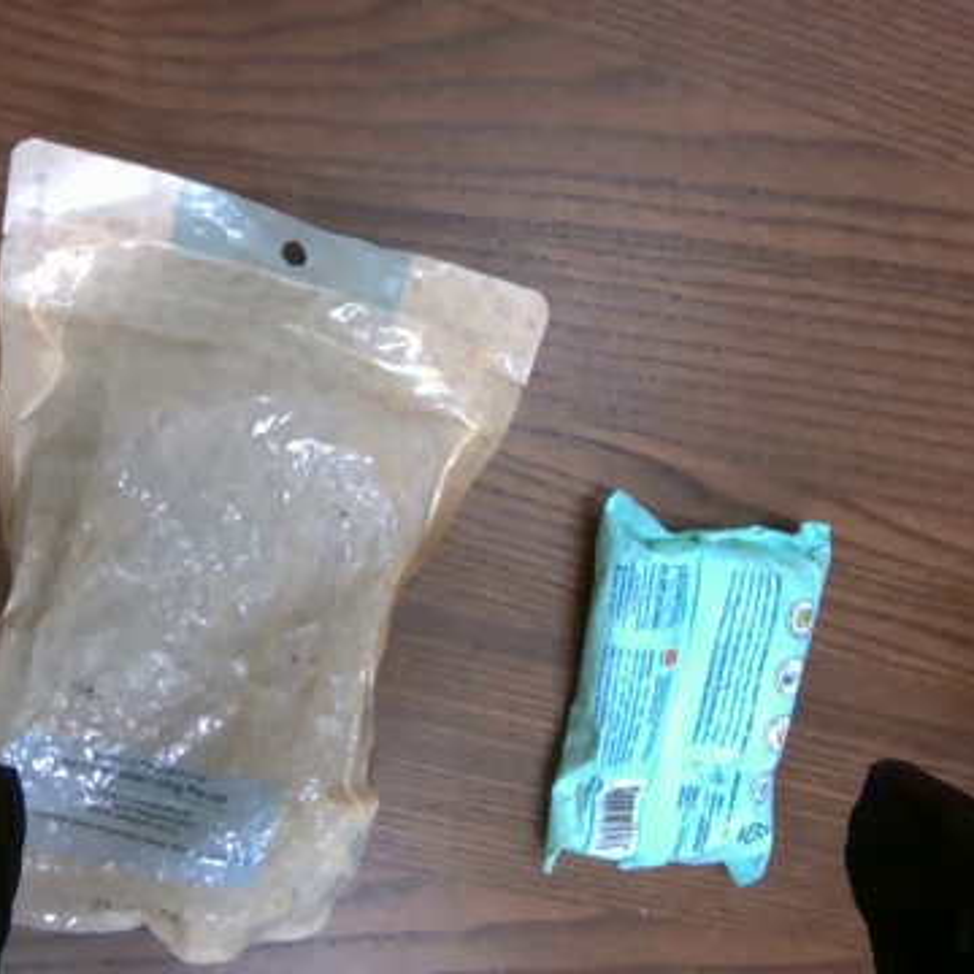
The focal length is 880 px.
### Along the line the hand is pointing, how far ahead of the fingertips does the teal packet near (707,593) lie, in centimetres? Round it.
Estimated 16 centimetres.

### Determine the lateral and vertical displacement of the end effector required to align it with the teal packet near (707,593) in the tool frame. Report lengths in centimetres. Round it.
In the gripper's frame, pointing the fingers straight at the teal packet near (707,593) calls for a shift of 9 centimetres to the right and 8 centimetres down.

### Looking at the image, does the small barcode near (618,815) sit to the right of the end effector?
Yes.

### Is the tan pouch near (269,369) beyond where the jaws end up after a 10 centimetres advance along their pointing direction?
Yes.

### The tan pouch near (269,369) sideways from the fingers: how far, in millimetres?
About 44 millimetres to the left.

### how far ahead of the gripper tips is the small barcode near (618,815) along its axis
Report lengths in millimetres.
Approx. 141 millimetres.

